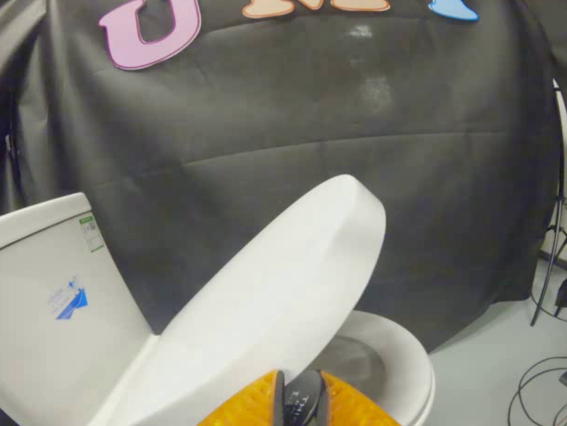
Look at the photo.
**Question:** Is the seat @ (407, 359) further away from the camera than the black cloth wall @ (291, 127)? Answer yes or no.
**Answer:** No.

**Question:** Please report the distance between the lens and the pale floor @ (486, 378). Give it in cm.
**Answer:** 57.9 centimetres.

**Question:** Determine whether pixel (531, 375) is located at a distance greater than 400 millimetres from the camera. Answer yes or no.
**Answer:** Yes.

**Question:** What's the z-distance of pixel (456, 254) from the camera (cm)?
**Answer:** 70.8 centimetres.

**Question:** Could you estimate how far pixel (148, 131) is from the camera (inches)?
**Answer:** 28.8 inches.

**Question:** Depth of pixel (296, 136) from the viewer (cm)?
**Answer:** 70.0 centimetres.

